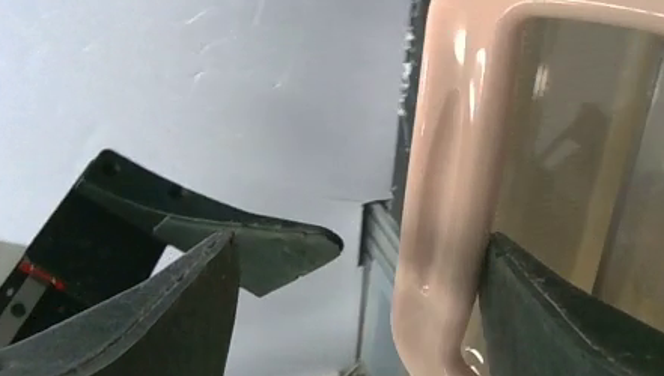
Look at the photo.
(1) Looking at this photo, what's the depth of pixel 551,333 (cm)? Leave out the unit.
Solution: 8.9
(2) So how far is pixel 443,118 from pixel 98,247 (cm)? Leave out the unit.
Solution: 20.9
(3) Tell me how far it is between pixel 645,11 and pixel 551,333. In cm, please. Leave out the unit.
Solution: 5.3
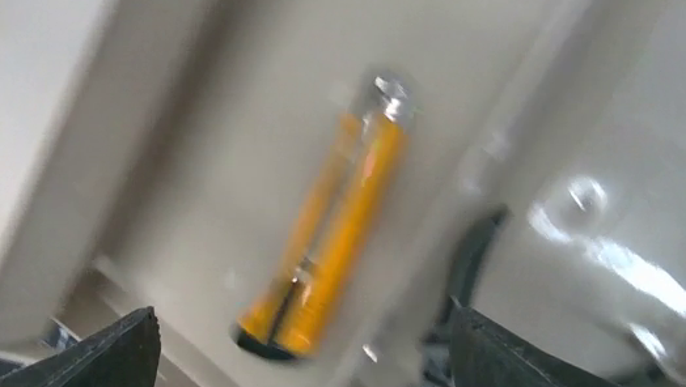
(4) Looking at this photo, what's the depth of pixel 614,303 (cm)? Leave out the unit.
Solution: 33.6
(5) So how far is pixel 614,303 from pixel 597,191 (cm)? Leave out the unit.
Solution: 6.7
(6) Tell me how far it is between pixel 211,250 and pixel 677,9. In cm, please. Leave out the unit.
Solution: 29.6
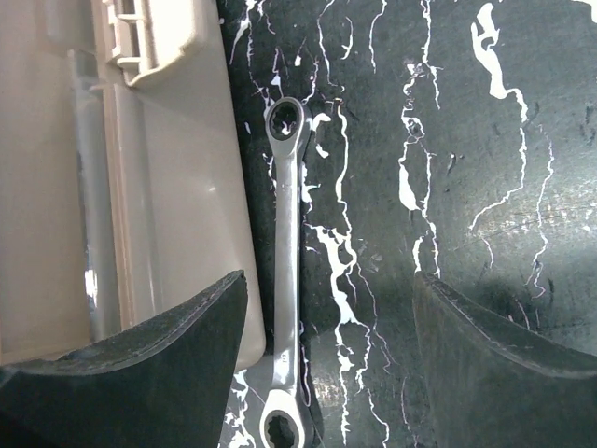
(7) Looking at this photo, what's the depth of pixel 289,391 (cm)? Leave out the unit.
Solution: 25.4
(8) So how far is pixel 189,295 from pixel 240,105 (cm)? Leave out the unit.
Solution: 15.1
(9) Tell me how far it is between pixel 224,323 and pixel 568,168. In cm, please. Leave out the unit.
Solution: 16.9
